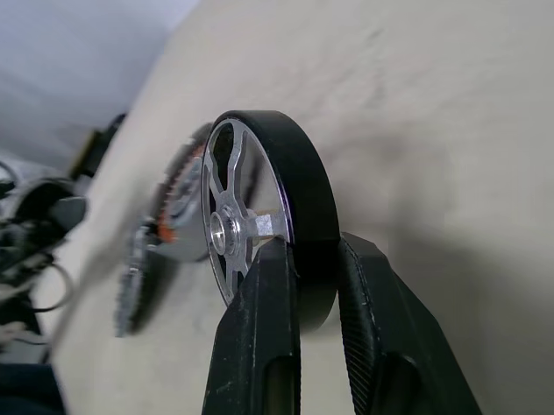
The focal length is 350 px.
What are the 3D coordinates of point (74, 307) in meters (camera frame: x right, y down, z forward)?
(-0.225, 0.112, 0.378)

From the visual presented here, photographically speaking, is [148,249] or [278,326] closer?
[278,326]

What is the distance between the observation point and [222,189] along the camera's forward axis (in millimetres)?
139

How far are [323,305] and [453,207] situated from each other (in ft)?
0.193

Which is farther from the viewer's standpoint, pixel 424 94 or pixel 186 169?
pixel 186 169

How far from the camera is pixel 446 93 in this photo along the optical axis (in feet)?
0.451

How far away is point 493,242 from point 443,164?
0.035 meters

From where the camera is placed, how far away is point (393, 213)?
133 mm

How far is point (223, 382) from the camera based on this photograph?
0.057m

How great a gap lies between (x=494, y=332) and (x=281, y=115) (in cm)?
8.7

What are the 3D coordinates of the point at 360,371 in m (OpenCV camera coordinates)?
(0.016, 0.032, 0.066)

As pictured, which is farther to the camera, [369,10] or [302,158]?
[369,10]

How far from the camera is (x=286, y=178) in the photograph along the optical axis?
0.087 meters

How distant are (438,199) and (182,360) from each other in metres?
0.160

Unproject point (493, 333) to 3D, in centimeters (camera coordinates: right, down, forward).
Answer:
(5.9, 3.4, 9.4)

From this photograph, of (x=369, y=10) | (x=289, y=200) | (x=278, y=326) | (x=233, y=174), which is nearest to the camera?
(x=278, y=326)

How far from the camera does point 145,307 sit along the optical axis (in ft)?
0.857

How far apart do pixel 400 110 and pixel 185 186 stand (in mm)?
159

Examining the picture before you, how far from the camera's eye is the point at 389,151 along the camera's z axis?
0.482ft

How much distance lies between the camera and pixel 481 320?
0.317 ft

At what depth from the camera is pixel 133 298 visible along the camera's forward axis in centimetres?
24.8

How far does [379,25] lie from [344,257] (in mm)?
165

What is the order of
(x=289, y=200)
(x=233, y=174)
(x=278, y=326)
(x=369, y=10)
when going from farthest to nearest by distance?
(x=369, y=10)
(x=233, y=174)
(x=289, y=200)
(x=278, y=326)
